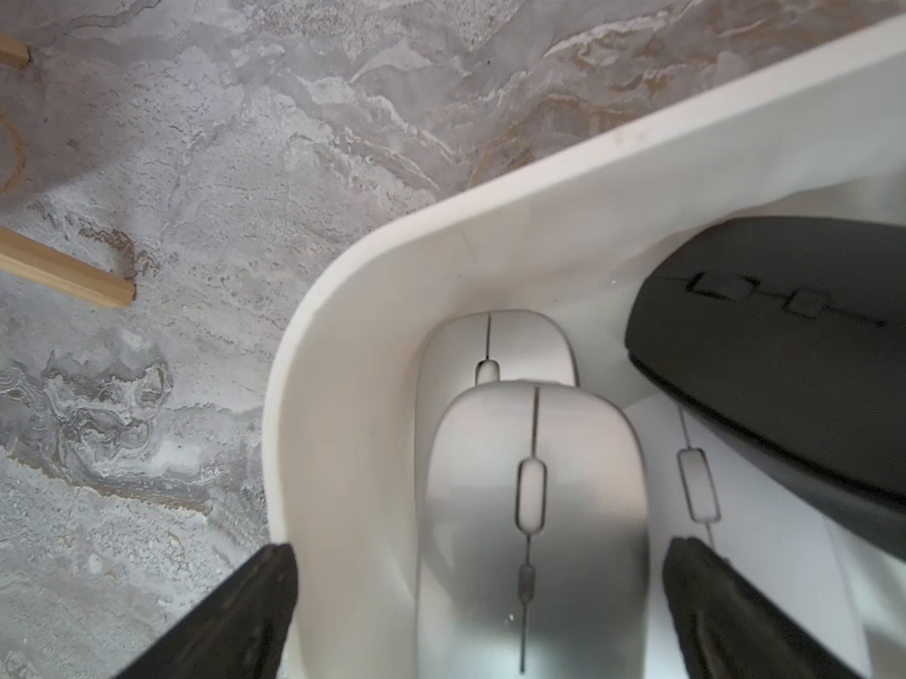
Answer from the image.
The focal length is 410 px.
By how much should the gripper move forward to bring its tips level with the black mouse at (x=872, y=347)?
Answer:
0.6 centimetres
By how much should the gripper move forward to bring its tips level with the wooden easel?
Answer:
10.9 centimetres
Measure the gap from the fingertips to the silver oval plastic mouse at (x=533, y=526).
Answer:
1.4 centimetres
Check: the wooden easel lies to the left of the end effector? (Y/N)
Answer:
Y
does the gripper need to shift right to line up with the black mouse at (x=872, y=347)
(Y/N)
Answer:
Y
